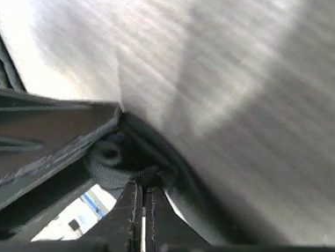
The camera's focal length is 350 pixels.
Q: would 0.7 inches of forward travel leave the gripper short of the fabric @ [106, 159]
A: No
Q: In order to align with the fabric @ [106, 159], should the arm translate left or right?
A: Left!
